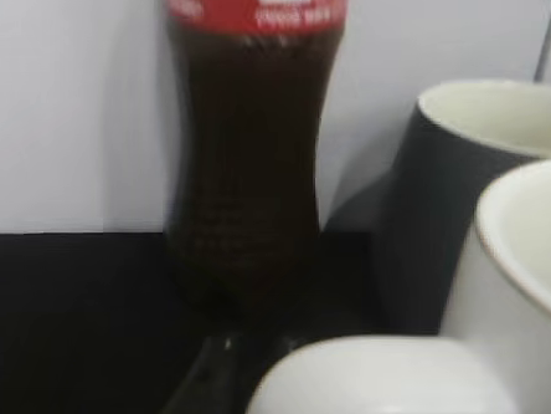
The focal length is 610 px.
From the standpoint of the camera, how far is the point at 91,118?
0.33 m

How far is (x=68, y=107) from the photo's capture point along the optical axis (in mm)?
328

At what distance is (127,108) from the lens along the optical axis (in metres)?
0.33

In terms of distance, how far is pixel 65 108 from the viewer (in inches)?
12.92
